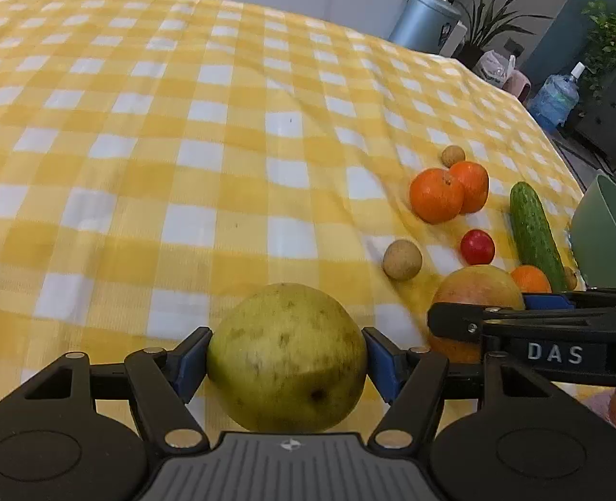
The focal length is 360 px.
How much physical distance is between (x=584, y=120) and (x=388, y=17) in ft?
6.073

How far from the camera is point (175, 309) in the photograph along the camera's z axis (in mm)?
172

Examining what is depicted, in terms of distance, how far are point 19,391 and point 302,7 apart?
172.4cm

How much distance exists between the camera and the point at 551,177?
453 mm

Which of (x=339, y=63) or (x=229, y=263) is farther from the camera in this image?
(x=339, y=63)

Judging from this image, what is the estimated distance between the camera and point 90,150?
203 mm

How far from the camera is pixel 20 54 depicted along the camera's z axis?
0.762 ft

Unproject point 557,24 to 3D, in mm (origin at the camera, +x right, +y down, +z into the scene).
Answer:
(1704, -1502, 1601)

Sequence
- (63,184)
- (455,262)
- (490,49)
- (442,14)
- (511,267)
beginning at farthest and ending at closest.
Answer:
(490,49) > (442,14) > (511,267) > (455,262) > (63,184)

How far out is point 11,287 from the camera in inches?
5.49

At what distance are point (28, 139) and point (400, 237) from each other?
0.920 ft

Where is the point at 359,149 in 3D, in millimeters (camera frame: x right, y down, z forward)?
(44, -84, 290)

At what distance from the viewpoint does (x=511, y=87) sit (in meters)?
1.778

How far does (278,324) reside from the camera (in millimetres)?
113

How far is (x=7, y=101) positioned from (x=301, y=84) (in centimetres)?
27.7

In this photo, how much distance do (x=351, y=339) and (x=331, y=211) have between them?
135mm

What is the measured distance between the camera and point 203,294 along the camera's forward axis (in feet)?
0.598

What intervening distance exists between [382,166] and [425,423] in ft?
0.828

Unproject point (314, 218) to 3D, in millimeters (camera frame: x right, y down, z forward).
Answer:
(5, -21, 234)

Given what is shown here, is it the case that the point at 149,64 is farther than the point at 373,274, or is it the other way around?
the point at 149,64

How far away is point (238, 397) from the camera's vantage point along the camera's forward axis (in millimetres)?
108

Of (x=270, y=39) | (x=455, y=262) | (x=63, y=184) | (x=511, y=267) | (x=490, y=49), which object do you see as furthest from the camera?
(x=490, y=49)

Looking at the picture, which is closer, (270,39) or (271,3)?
(270,39)
